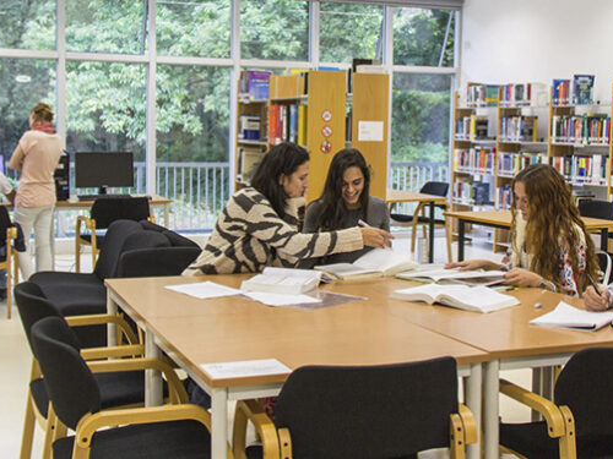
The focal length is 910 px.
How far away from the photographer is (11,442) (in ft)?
12.7

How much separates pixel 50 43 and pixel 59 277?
4919 mm

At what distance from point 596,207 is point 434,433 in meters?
5.19

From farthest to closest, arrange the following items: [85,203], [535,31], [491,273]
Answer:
[535,31], [85,203], [491,273]

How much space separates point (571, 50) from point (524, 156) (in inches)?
47.4

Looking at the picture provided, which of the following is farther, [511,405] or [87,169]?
[87,169]

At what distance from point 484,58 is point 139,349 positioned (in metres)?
8.50

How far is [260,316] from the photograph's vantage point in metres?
2.98

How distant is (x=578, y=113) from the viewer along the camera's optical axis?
932cm

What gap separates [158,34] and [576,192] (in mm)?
4858

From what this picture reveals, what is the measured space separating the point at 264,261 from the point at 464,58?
7952 mm

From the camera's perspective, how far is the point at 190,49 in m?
10.3

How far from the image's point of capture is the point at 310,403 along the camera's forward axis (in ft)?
6.95

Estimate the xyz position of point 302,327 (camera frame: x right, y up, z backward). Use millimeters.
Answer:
(-13, -302, -2807)

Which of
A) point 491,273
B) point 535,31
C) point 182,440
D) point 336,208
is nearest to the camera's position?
point 182,440

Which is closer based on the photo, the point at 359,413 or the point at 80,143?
the point at 359,413

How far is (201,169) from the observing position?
10.7 m

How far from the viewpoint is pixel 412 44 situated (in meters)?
11.2

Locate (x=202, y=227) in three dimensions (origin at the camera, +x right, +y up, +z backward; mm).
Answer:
(-1217, 29, -10805)

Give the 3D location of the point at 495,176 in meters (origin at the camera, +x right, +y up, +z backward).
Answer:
(2.16, 0.60, -10.28)

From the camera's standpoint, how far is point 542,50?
9.83m

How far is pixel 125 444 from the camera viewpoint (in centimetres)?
253

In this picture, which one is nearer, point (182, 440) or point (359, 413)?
point (359, 413)
